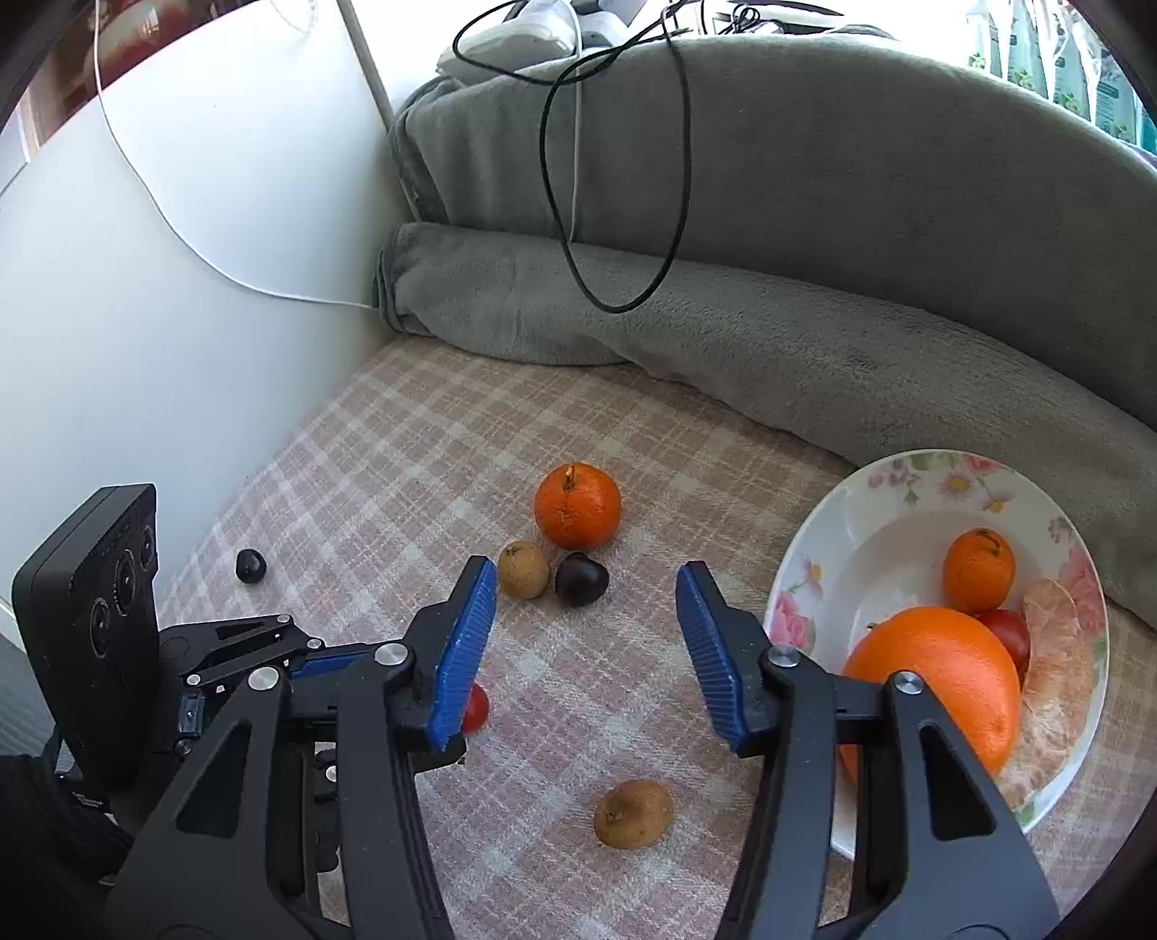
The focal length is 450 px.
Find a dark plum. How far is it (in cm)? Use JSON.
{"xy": [581, 579], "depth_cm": 18.6}
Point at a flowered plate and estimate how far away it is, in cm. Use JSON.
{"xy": [818, 550], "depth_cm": 15.4}
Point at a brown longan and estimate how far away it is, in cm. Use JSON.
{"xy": [633, 803], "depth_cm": 11.5}
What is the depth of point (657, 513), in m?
0.216
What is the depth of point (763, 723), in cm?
6.2
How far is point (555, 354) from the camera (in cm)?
30.1
